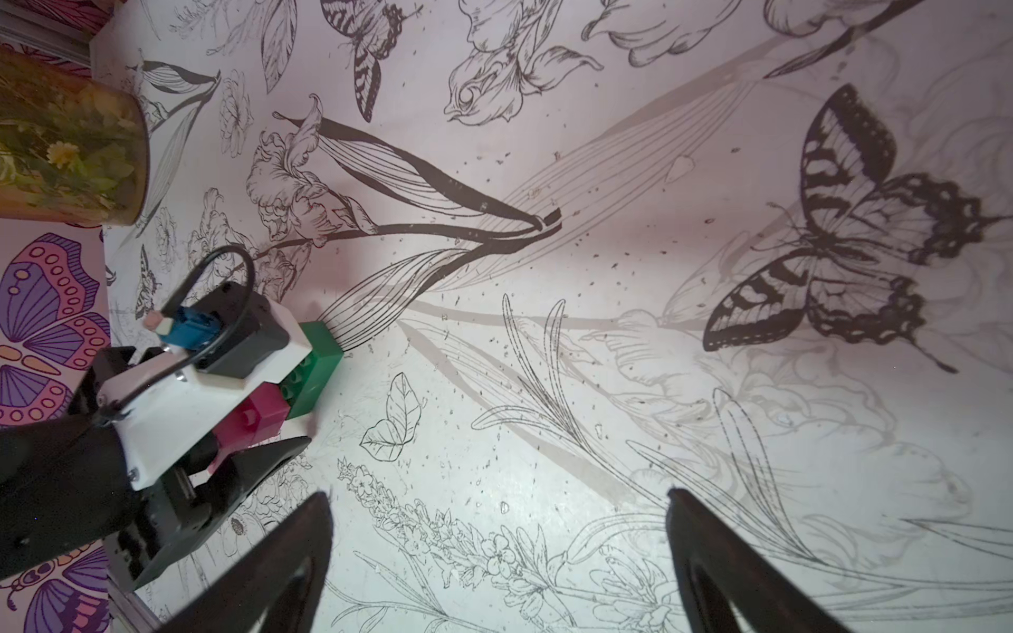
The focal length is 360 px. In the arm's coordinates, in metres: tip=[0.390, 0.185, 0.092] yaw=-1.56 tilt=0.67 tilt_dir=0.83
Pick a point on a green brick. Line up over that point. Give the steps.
Green brick: at (304, 383)
Going straight down, the gripper lands at: (588, 422)
Offset right in the image ~ -0.189 m
Offset up in the image ~ -0.002 m
Image right, in the arm's axes = (cos(yaw), sin(yaw)) = (cos(-1.56), sin(-1.56)) = (0.011, -1.000)
Image up, in the arm's axes = (-sin(yaw), cos(yaw)) = (1.000, 0.011)
Move = offset right * image right + offset up * image up = -0.189 * (0.011, -1.000) + (-0.002) * (1.000, 0.011) = (-0.004, 0.189) m
New position = tip + move = (0.390, 0.185) + (-0.004, 0.189) = (0.386, 0.374) m
Length of the move = sqrt((-0.004)**2 + 0.189**2) = 0.189 m
Lined up before the move (within 0.02 m)? 0.189 >= 0.02, so no
